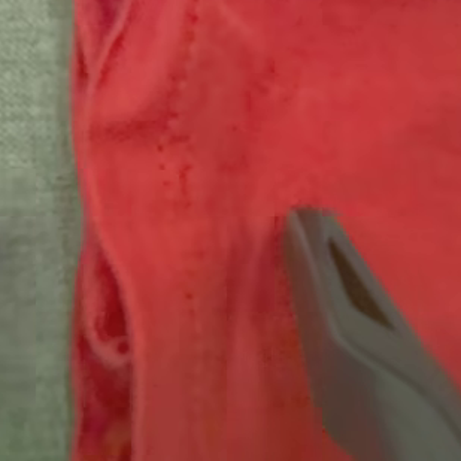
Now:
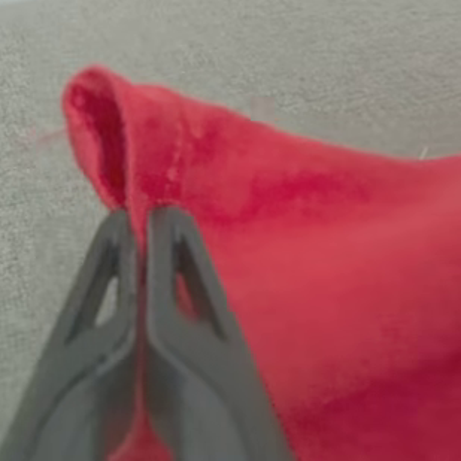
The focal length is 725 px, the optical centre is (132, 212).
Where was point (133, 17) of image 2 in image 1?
out of view
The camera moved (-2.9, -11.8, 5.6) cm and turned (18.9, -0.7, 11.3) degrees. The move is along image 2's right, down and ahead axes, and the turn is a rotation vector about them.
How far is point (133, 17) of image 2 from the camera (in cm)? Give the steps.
In image 1: out of view, so can't triangulate
Estimated depth ≈ 28.0 cm
